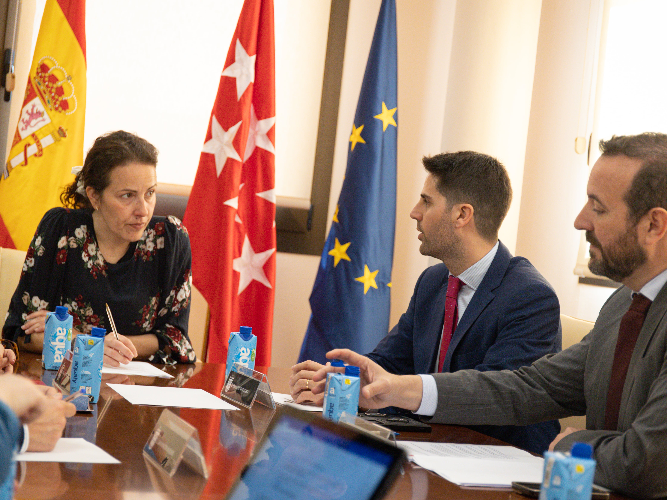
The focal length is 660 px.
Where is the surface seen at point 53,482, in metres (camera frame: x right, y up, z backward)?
(-0.41, -0.34, -0.97)

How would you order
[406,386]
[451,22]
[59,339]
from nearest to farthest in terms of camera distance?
[406,386] < [59,339] < [451,22]

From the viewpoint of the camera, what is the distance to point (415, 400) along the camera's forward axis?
166 cm

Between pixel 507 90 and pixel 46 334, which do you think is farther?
pixel 507 90

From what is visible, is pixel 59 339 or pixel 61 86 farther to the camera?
pixel 61 86

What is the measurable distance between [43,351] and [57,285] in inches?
22.6

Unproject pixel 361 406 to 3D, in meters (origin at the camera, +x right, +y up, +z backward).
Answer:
(0.07, -0.39, -1.67)

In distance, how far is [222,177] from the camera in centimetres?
357

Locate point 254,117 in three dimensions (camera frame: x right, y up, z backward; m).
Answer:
(-0.44, 0.74, -3.70)

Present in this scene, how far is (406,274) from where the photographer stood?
414 cm

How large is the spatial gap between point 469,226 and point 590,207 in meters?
0.73

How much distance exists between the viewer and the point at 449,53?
4084 millimetres

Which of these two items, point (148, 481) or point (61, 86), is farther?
point (61, 86)

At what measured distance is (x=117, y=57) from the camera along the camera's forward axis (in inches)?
147

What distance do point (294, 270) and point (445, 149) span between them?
3.79 feet

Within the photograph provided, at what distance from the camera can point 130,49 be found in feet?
12.3

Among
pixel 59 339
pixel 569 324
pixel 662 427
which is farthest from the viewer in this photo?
pixel 569 324

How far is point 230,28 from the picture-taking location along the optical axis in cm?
388

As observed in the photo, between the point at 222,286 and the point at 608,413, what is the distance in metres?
2.31

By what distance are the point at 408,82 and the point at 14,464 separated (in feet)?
12.3

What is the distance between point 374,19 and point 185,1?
3.69 feet

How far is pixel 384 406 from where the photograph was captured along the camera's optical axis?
1.69 meters

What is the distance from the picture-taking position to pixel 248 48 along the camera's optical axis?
142 inches
